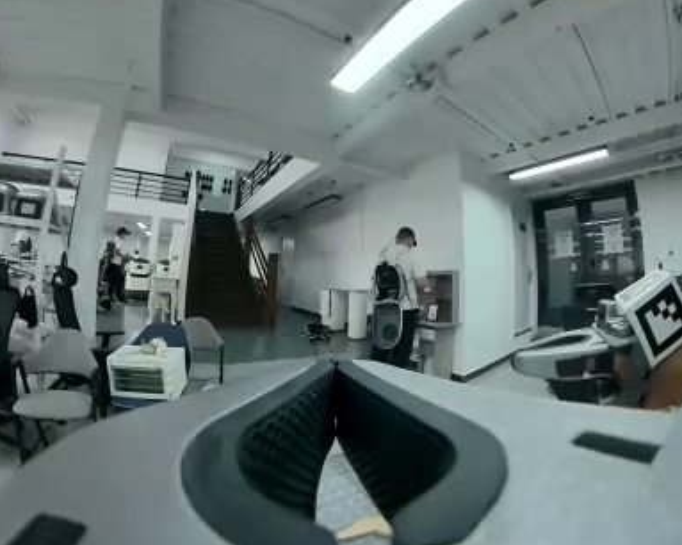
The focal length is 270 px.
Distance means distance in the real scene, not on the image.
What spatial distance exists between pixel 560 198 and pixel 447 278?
316.5cm

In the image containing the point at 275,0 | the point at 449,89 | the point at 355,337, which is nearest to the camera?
the point at 275,0

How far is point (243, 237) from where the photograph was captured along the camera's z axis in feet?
15.785

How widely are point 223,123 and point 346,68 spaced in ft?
5.286

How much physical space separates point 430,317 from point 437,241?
0.939m

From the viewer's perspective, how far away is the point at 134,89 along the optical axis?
5.785ft

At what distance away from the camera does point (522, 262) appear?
3990 millimetres

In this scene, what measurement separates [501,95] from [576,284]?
3.732m

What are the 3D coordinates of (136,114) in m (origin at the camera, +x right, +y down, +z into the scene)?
(-1.924, -1.422, 1.846)

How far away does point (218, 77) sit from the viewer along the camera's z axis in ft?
5.895

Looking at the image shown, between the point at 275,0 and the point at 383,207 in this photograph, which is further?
the point at 383,207

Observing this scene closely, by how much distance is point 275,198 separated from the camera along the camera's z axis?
4.394 meters

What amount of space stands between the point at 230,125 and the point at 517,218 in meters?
4.323

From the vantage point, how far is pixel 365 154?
3.266m

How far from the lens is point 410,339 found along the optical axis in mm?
2886

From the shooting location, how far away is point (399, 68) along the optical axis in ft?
5.687

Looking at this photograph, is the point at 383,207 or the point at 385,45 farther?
the point at 383,207

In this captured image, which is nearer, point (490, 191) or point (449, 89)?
point (449, 89)

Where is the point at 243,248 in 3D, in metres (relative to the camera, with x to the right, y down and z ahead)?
(-1.798, -0.418, 4.732)

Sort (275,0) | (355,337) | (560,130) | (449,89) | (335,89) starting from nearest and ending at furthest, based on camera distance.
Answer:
(275,0) < (449,89) < (335,89) < (560,130) < (355,337)

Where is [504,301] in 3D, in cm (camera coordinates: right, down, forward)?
(229.7, 46.1, 351.5)

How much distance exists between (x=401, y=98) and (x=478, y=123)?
1.047 m

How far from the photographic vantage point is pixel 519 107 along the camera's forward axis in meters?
2.073
